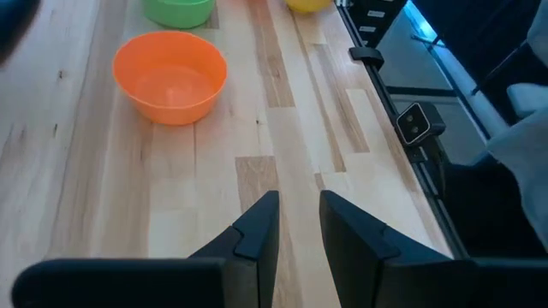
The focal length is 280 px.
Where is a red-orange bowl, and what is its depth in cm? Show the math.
Location: (169, 75)
Edges: (139, 35), (207, 113)
Apparent span = √((207 - 139)² + (113 - 35)²) = 103 px
Physical span ≈ 12.0 cm
Distance from the camera = focal length × physical span / apparent span = 280 × 12.0 / 103 = 32.6 cm
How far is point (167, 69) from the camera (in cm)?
35.1
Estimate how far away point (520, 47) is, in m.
1.73
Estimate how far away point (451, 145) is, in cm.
169.7
